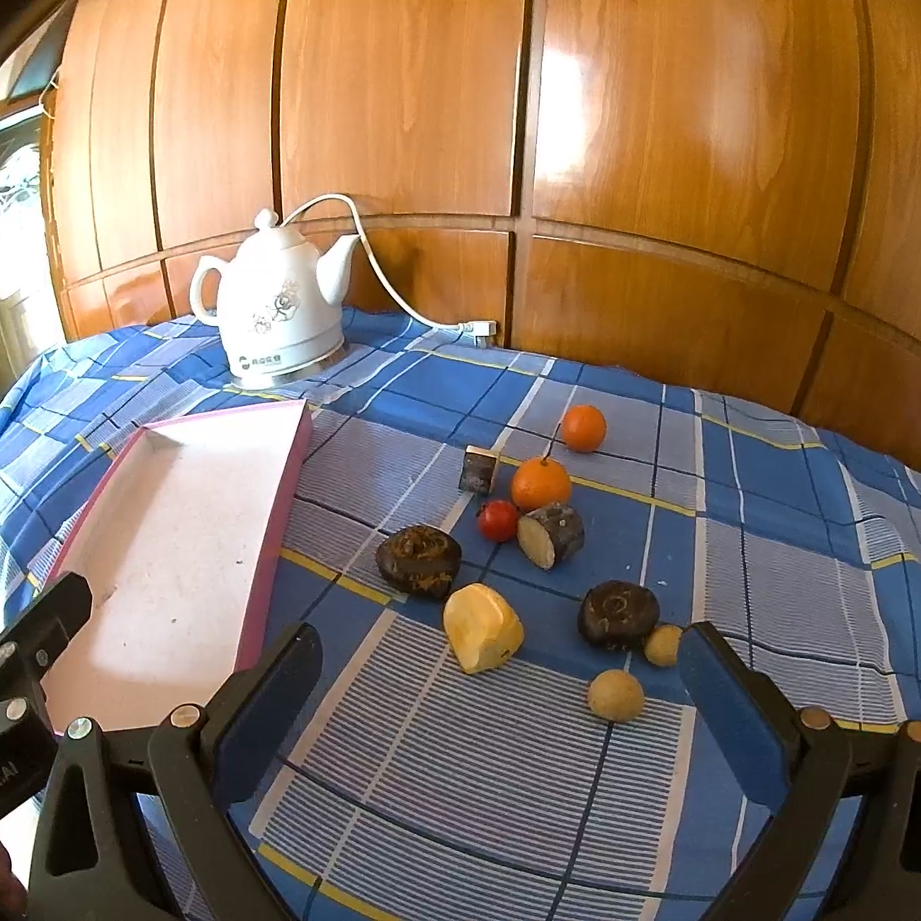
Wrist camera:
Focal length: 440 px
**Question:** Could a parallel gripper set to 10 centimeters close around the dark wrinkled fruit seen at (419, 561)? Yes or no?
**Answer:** yes

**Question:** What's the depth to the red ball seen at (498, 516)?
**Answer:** 26.8 centimeters

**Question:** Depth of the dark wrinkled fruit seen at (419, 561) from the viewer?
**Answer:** 23.1 centimeters

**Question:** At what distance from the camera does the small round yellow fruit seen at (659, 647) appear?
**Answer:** 20.6 centimeters

